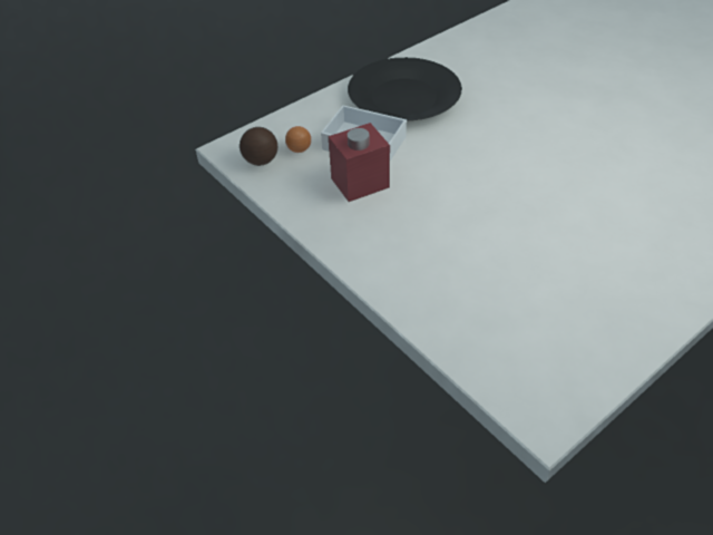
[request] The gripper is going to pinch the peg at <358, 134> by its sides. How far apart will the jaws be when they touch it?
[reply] 3 cm
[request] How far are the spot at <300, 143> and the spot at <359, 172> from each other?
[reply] 13 cm
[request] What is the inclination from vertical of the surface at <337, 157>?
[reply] 1 deg
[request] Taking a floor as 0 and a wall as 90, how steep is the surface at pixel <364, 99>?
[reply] 24 deg
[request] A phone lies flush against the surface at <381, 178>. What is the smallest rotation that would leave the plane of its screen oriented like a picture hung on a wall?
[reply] 0 deg
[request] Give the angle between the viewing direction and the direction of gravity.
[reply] 43 deg
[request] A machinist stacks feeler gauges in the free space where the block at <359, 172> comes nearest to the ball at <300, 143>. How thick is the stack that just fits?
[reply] 7 cm
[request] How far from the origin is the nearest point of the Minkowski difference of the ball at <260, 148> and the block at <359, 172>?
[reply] 9 cm
